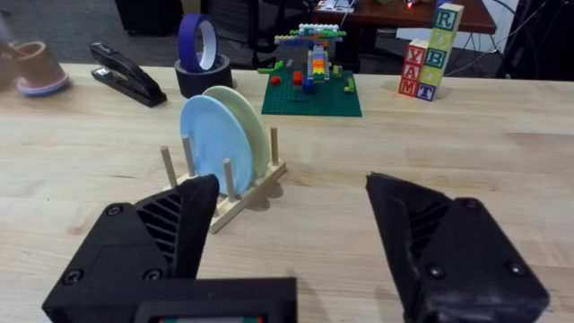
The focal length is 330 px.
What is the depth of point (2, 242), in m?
0.34
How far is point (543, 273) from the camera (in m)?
0.31
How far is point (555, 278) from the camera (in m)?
0.31
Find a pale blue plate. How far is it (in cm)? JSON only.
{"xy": [208, 122], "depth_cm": 34.1}
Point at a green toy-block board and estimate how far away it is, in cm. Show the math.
Pixel: (329, 101)
Endpoints: (265, 91), (356, 94)
Size in pixels = sqrt((356 - 265)^2 + (94 - 91)^2) = 91 px
Actual size: about 15.8 cm
Distance from the camera = focal length * actual size / size in pixels = 330 * 15.8 / 91 = 57.3 cm
